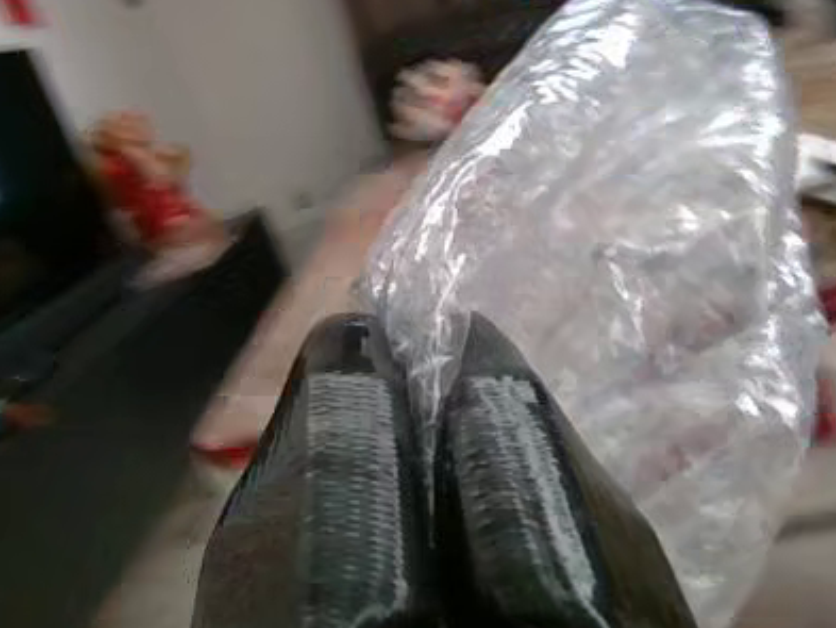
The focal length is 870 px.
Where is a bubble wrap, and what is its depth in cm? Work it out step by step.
Pixel: (607, 211)
Edge pixels: (460, 130), (813, 390)
Size in the image = √((813 − 460)² + (390 − 130)²) = 438 px
True size ≈ 6.0 cm
Depth = focal length × true size / size in the image = 870 × 6.0 / 438 = 11.9 cm
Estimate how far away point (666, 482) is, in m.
0.11
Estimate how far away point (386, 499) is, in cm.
6.1
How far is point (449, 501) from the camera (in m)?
0.07
